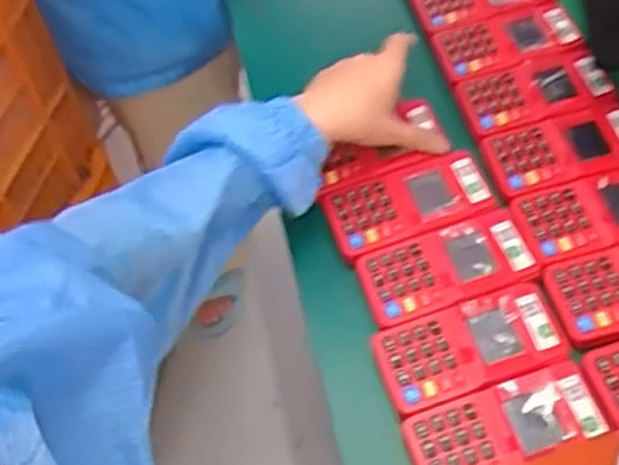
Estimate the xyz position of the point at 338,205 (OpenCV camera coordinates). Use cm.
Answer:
(2.2, -2.1, 59.9)

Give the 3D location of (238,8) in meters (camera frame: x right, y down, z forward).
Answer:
(-0.086, -0.270, 0.941)

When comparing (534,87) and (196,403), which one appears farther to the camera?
(196,403)

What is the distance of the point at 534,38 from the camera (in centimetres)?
67.5

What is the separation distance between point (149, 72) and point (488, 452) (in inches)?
27.66

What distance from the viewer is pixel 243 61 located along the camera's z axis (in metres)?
1.029

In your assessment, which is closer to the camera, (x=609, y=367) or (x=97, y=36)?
(x=609, y=367)

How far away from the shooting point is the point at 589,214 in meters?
0.578

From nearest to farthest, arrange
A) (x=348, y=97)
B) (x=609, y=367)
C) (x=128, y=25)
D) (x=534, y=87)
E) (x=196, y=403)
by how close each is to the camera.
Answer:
(x=609, y=367) < (x=348, y=97) < (x=534, y=87) < (x=128, y=25) < (x=196, y=403)

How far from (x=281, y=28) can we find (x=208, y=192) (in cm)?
53.0

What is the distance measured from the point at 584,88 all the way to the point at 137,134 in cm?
67.7

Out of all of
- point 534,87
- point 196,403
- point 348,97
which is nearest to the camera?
point 348,97

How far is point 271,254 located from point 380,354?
81.2 cm

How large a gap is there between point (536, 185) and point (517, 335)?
126 mm

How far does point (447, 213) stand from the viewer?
0.584 meters

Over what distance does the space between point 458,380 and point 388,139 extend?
0.187 meters

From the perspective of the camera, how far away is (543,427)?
19.52 inches

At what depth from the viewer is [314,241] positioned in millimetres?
592

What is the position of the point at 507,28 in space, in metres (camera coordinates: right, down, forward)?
(0.174, -0.179, 0.682)

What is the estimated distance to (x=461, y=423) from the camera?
1.650 feet

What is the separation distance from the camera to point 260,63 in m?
1.036

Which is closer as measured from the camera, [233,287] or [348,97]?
[348,97]

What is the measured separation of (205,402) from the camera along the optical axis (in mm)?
1319
